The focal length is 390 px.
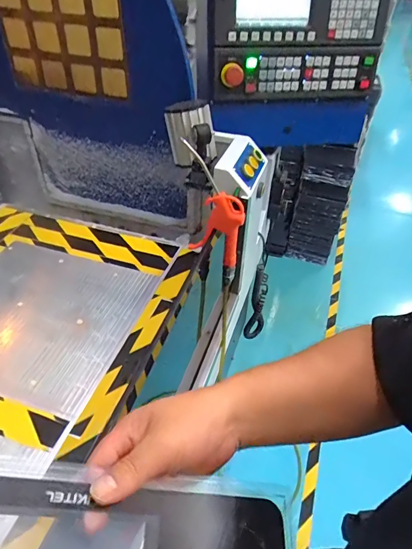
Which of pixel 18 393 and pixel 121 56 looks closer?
pixel 18 393

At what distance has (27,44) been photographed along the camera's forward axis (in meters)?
0.91

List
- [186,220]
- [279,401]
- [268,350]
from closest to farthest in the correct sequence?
[279,401] → [186,220] → [268,350]

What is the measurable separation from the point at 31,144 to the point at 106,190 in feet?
0.77

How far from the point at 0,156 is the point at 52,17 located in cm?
42.6

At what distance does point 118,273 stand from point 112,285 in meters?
0.03

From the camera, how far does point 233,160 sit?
3.125ft

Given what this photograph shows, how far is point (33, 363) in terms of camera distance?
58.7 cm

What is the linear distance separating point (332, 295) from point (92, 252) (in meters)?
1.47

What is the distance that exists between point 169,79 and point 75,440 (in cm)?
71.5

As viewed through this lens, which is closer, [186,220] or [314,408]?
[314,408]

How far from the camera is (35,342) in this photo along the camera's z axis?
2.023 ft

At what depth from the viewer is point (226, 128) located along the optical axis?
103.0cm

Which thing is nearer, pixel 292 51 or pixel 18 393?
pixel 18 393

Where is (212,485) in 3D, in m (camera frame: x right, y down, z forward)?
(0.005, 0.168, 0.310)

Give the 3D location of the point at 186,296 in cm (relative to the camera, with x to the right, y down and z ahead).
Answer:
(-3.8, 4.3, 75.9)

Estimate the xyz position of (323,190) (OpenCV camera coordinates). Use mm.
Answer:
(551, -393, 1829)

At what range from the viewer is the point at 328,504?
337 millimetres

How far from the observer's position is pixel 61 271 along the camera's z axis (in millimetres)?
745

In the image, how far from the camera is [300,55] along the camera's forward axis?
86.8 cm

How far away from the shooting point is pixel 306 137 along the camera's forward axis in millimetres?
1136

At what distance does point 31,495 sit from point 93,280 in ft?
1.61

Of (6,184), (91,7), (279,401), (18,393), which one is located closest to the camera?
(279,401)
